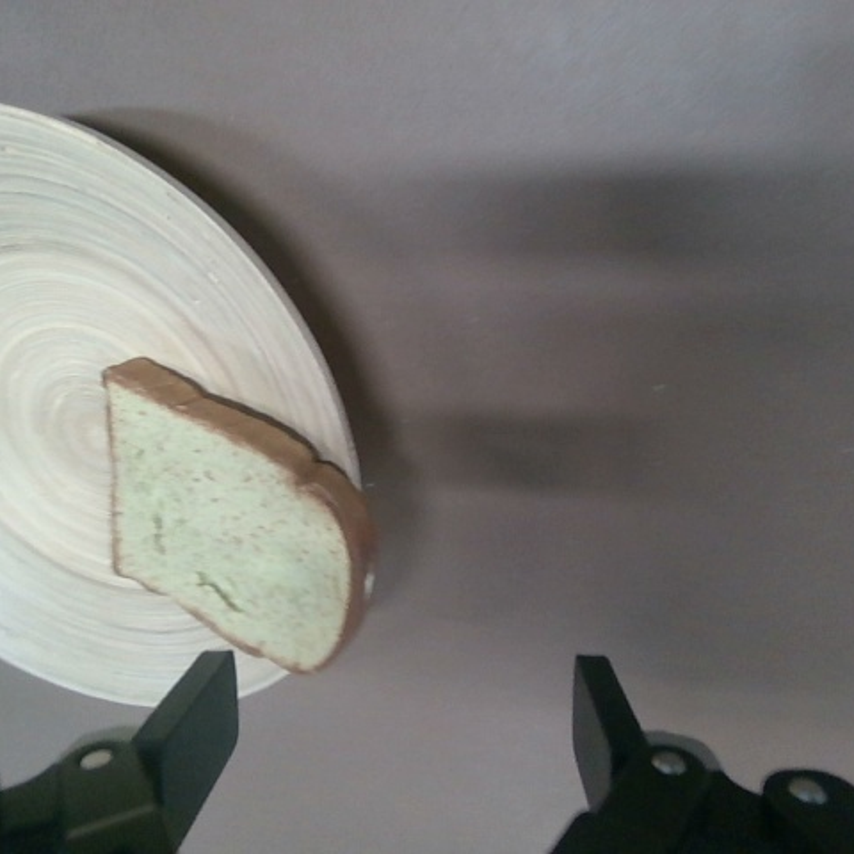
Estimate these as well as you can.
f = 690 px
Question: Relative to the gripper's fingertips, which is closer, the bread or the plate at pixel (47, 258)?
Answer: bread

Question: Would a person carrying the plate at pixel (47, 258) over to the crust have to move it toward the right or the left side of the photo?
Answer: right

Question: Using the plate at pixel (47, 258) as the anchor, which vertical direction in the image is the crust? Answer up or down.
Answer: down

